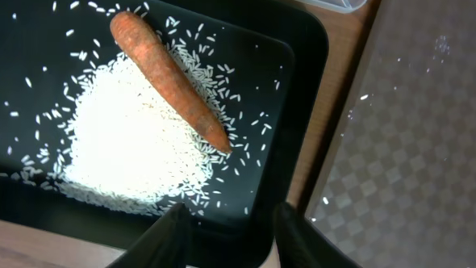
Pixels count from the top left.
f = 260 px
tool tip to the black tray at 249,20 ... 15.6 cm
fingers to the carrot at 135,36 forward along the gripper's axis ... 11.1 cm
the carrot at 135,36 vertical alignment error from the gripper axis, hand camera ... Up by 4.7 cm
the carrot at 135,36 left-right relation to gripper ... Left
